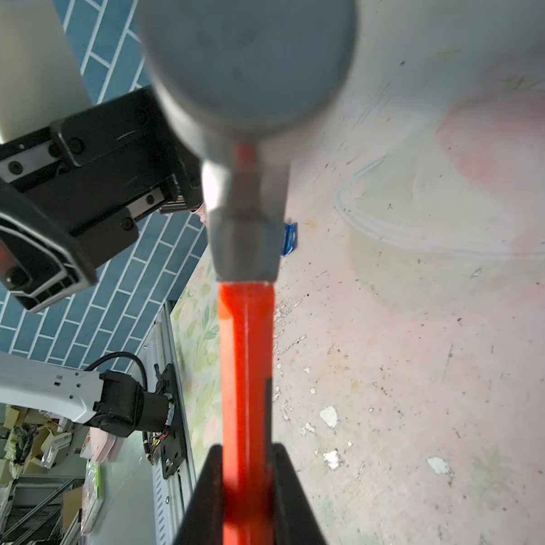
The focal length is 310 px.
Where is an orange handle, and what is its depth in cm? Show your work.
Location: (243, 521)
Opposite edges: (222, 413), (270, 413)
Apparent size = 270 - 222 = 48 px
True size ≈ 1.1 cm
Depth = focal length * true size / apparent size = 310 * 1.1 / 48 = 7.1 cm
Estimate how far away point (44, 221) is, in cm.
11.5
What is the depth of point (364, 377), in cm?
28.6
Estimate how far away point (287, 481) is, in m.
0.070
